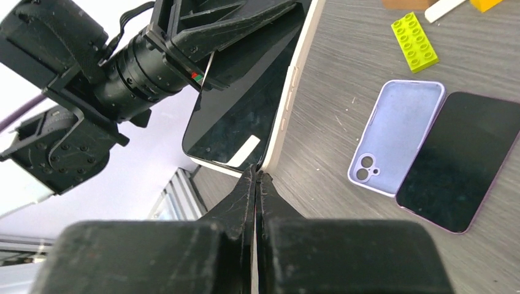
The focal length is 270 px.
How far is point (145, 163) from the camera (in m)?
0.652
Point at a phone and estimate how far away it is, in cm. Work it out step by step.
Location: (470, 140)
Endpoints: (428, 220), (491, 98)
Size in the image = sqrt((491 - 428)^2 + (220 - 98)^2) = 137 px
Physical size: about 14.4 cm
Distance from the camera = focal length * physical size / size in the image = 270 * 14.4 / 137 = 28.4 cm
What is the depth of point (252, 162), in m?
0.151
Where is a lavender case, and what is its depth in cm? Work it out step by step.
Location: (410, 99)
Endpoints: (372, 190), (418, 81)
Size in the image = sqrt((418 - 372)^2 + (190 - 81)^2) = 118 px
Physical size: about 15.3 cm
Distance from the camera = focal length * physical size / size in the image = 270 * 15.3 / 118 = 35.0 cm
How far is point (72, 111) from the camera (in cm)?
22.1
